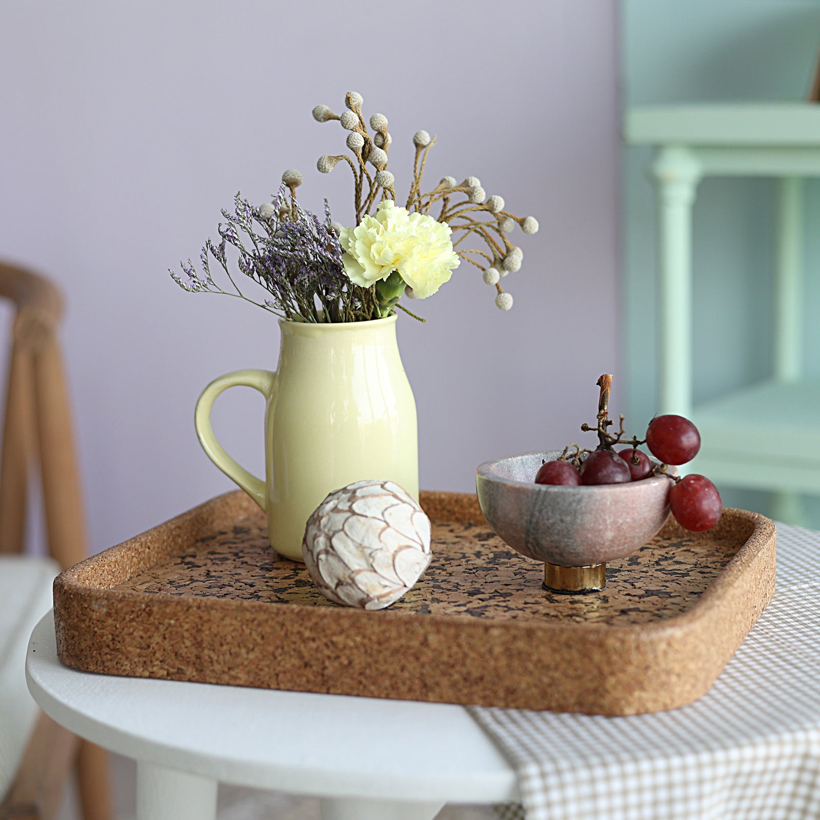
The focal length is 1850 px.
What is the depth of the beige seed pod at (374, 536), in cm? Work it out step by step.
Endpoints: (368, 480), (368, 609)
True size: about 8.5 cm
Apparent size = 609 - 480 = 129 px
Distance = focal length * true size / apparent size = 1850 * 8.5 / 129 = 121.9 cm
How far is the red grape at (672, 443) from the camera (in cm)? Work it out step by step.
Endpoints: (645, 439), (700, 439)
True size: about 3.7 cm
Apparent size = 700 - 645 = 55 px
Distance = focal length * true size / apparent size = 1850 * 3.7 / 55 = 124.5 cm
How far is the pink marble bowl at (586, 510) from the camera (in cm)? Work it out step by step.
Endpoints: (476, 471), (668, 517)
True size: about 12.9 cm
Apparent size = sqrt((668 - 476)^2 + (517 - 471)^2) = 197 px
Distance = focal length * true size / apparent size = 1850 * 12.9 / 197 = 121.1 cm
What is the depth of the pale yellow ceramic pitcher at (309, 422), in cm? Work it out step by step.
Endpoints: (300, 322), (300, 560)
True size: about 17.3 cm
Apparent size = 560 - 322 = 238 px
Distance = focal length * true size / apparent size = 1850 * 17.3 / 238 = 134.5 cm
